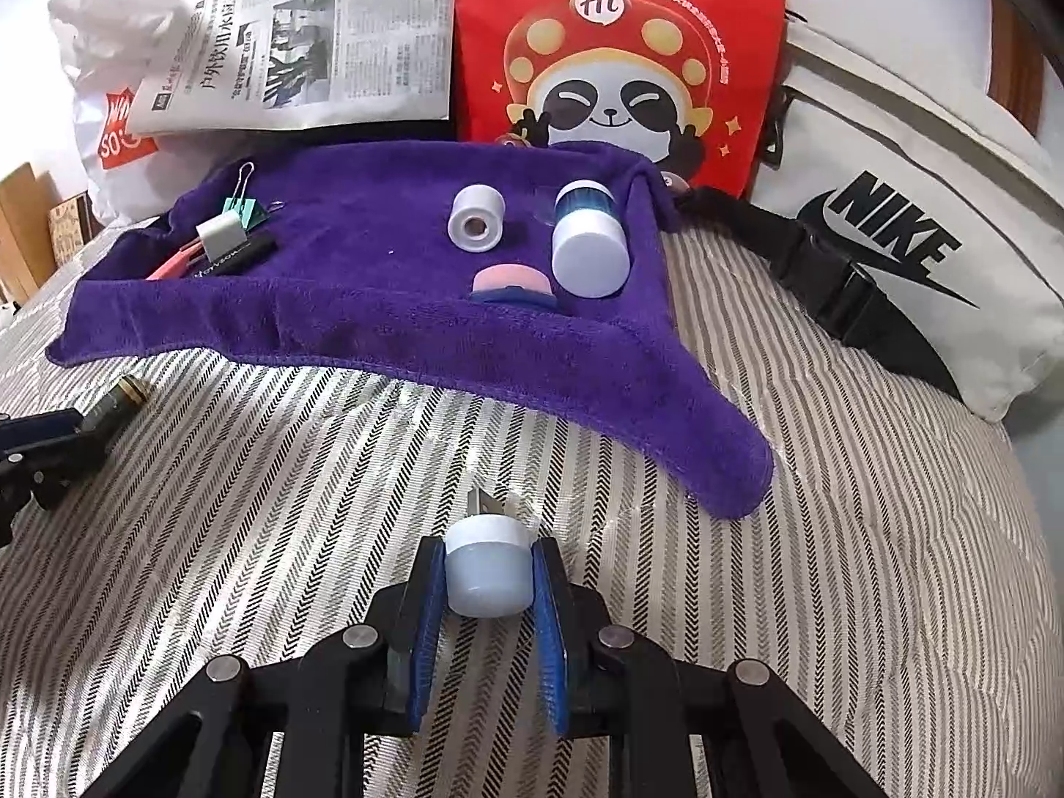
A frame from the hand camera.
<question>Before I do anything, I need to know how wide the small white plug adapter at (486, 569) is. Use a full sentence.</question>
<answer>The breadth of the small white plug adapter at (486, 569) is about 2.2 cm.</answer>
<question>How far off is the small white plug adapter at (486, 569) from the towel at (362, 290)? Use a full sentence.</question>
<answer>Measured in 3D, the distance from the towel at (362, 290) to the small white plug adapter at (486, 569) is 10.4 cm.</answer>
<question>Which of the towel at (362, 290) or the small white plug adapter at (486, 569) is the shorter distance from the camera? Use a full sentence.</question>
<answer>Of the towel at (362, 290) and the small white plug adapter at (486, 569), nearest the camera position is the small white plug adapter.</answer>
